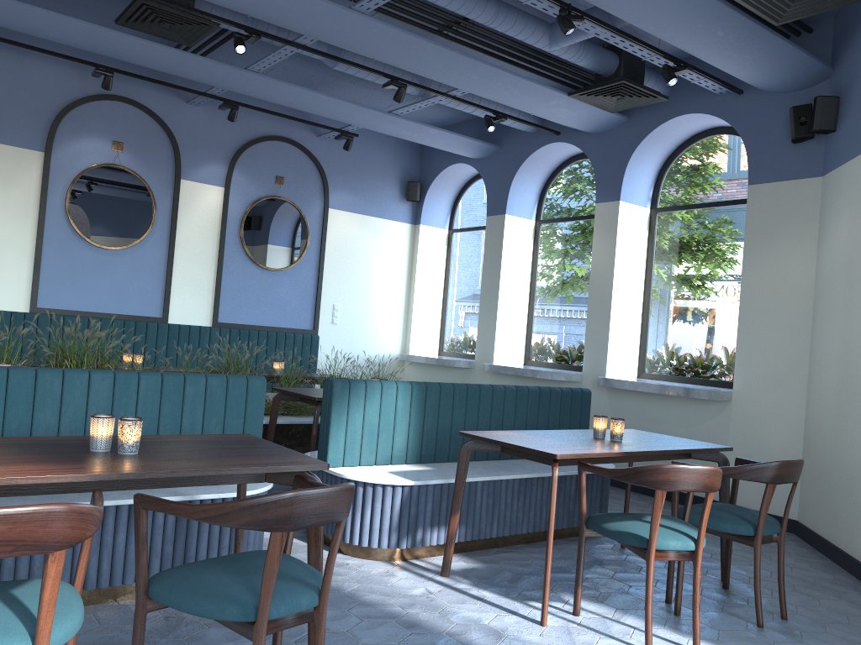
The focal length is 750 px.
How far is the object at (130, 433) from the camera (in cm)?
251.2
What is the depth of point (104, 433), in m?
2.481
